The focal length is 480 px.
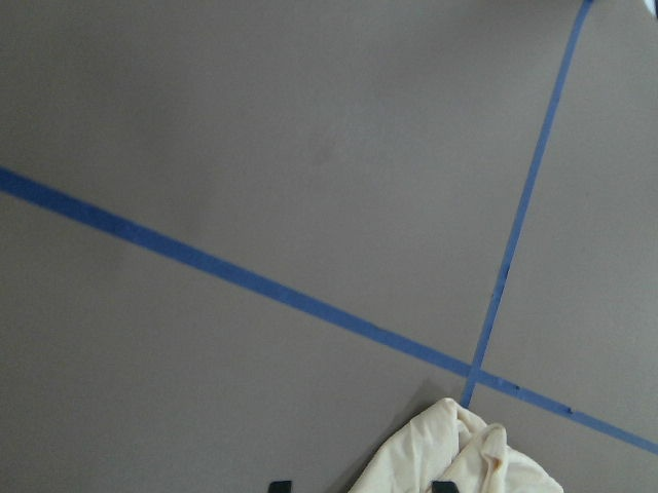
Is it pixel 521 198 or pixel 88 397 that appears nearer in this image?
pixel 88 397

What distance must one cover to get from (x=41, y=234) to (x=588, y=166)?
418mm

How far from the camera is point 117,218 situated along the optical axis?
0.229m

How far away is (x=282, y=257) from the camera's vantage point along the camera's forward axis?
0.272m

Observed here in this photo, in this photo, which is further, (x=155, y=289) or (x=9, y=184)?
(x=155, y=289)

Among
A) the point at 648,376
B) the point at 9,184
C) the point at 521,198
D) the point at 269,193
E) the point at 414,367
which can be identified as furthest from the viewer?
the point at 648,376

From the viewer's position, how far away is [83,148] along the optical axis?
0.220m

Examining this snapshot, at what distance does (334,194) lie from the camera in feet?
0.948

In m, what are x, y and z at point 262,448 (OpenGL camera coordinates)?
(-0.037, -0.112, -0.268)

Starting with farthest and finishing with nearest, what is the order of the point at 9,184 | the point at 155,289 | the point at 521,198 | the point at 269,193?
the point at 521,198 → the point at 269,193 → the point at 155,289 → the point at 9,184

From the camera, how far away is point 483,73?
1.157 feet

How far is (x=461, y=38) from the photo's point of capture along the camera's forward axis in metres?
0.341

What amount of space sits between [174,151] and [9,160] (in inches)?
2.77

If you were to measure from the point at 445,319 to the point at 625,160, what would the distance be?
266 mm

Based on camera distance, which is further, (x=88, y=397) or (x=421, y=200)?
(x=421, y=200)

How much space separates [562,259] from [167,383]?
327 millimetres

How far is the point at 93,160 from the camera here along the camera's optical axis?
222mm

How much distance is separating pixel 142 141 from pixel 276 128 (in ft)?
0.238

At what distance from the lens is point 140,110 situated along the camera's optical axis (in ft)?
0.763

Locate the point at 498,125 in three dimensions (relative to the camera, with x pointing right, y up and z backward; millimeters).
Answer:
(127, 93, -361)

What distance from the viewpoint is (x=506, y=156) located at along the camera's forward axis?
0.366m

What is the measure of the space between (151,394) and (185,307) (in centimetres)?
4.6

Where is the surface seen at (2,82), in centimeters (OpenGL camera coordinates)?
(-14.1, 7.2, -20.4)
